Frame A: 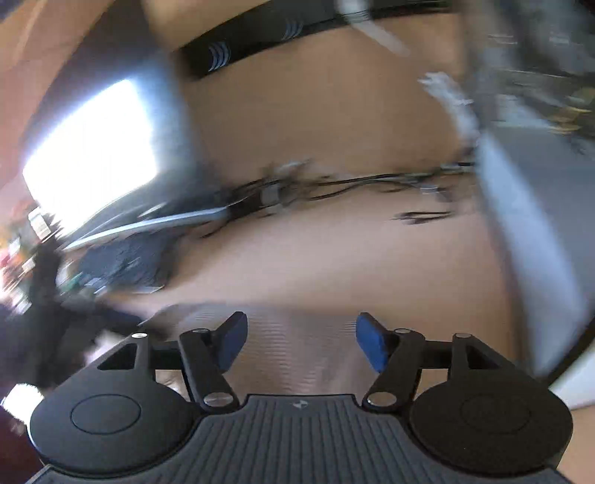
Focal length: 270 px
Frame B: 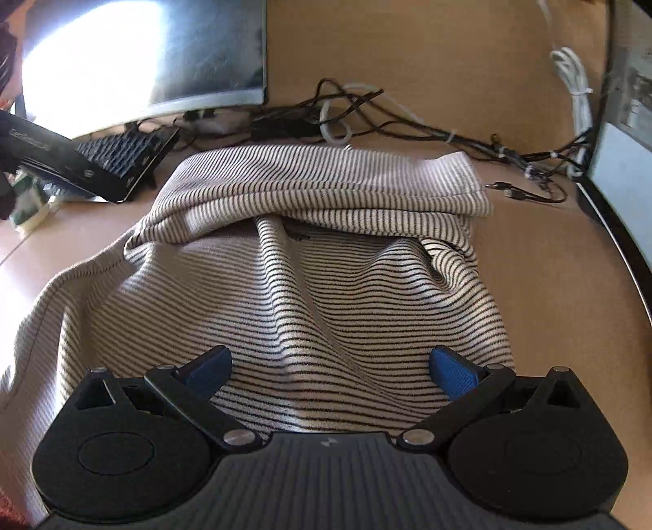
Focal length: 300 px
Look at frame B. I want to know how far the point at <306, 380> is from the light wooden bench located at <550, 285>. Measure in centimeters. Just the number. 20.3
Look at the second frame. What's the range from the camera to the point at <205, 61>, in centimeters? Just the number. 25.5
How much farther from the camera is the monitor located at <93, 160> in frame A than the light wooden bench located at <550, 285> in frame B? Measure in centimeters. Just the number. 22.7
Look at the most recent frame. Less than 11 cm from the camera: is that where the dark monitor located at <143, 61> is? nope
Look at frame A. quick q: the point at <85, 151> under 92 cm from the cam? yep
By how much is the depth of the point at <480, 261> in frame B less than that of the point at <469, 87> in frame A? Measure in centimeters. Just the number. 12.0
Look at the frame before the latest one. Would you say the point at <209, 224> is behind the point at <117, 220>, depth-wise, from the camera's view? yep
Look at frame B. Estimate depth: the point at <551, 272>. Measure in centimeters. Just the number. 20.9
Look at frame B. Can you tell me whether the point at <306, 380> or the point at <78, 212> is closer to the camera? point at <306, 380>
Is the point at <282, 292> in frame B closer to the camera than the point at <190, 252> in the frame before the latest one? yep
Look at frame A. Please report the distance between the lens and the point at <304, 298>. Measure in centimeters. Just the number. 37.5
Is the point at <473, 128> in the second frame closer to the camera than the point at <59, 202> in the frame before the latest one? yep
